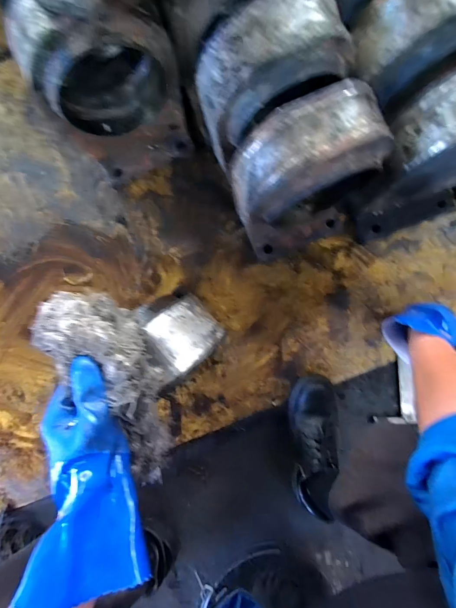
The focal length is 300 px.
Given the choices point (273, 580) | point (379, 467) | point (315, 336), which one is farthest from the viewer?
point (315, 336)

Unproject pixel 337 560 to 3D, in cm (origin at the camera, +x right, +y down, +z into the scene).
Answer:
(24.9, 58.5, 68.9)

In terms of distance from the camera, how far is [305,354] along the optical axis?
68.0cm

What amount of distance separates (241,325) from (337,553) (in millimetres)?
570

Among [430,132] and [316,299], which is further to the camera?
[316,299]

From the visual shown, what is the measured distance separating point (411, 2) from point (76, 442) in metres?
0.647

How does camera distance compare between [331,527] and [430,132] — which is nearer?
[430,132]

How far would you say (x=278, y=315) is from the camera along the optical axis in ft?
2.234

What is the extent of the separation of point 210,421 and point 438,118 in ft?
2.162

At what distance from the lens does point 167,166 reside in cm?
68.2

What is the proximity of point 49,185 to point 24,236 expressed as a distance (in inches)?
5.17

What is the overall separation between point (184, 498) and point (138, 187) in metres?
0.703

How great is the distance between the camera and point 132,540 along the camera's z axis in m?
0.270

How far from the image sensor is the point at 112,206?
69.5cm

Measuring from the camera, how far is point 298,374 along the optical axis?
26.96 inches

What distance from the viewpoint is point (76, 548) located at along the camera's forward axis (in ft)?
0.841

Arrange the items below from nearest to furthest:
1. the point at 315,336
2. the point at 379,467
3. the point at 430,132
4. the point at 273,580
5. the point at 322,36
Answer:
1. the point at 322,36
2. the point at 430,132
3. the point at 379,467
4. the point at 273,580
5. the point at 315,336

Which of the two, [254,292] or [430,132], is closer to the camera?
[430,132]

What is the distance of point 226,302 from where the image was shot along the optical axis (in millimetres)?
681

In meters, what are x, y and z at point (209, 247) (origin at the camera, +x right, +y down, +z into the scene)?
(-0.041, -0.126, 0.676)

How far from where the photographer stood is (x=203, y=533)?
66.5cm

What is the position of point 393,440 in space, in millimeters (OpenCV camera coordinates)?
(270, 223, 492)

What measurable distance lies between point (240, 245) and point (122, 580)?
57.4 centimetres
